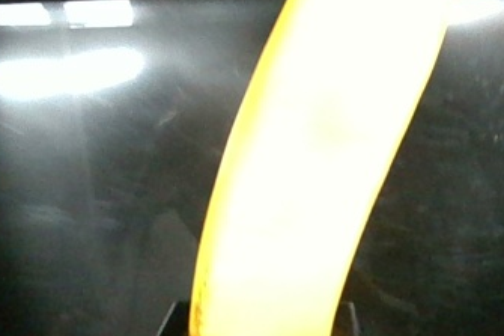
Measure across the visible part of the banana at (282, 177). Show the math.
Real size ≈ 3.4 cm
Endpoints: (223, 160), (372, 205)
Size in pixels = sqrt((372 - 223)^2 + (205 - 160)^2) = 156 px
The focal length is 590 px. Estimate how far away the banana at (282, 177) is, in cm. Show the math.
Distance = focal length * real size / size in pixels = 590 * 3.4 / 156 = 12.9 cm
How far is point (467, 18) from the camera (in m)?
0.23
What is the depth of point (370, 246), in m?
0.24
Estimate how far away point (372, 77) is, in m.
0.12
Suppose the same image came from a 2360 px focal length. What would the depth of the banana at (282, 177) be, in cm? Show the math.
Distance = focal length * real size / size in pixels = 2360 * 3.4 / 156 = 51.4 cm
